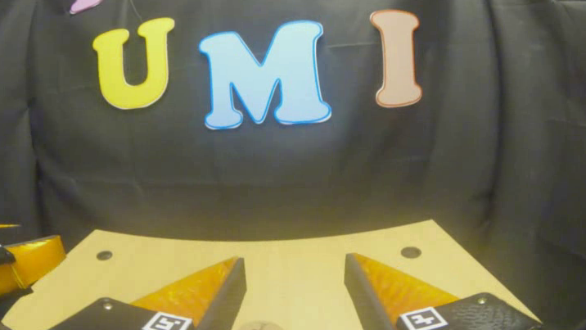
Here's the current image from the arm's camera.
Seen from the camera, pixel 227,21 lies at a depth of 0.61 m.
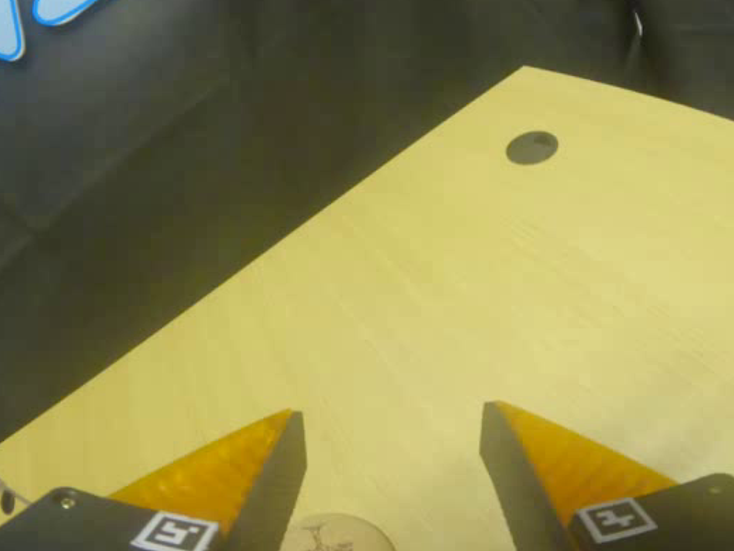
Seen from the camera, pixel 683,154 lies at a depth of 0.33 m.
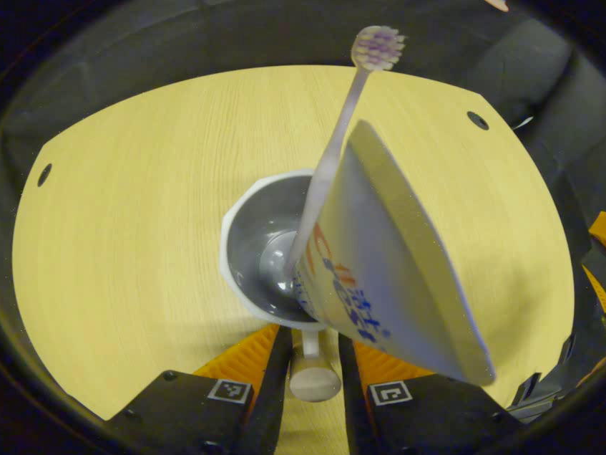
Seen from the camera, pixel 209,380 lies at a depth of 0.07 m.
